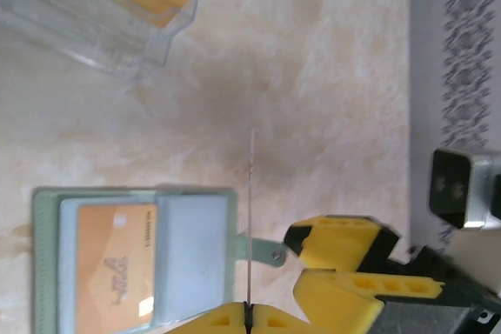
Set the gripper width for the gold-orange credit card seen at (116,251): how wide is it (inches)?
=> about 2.1 inches
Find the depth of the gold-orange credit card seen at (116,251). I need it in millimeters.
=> about 225 millimeters
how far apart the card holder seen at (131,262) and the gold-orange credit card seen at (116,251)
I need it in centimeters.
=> about 1.4 centimeters
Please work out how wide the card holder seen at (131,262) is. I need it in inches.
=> about 4.1 inches
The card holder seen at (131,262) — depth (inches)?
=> about 9.2 inches
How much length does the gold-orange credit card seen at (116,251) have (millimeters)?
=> about 86 millimeters
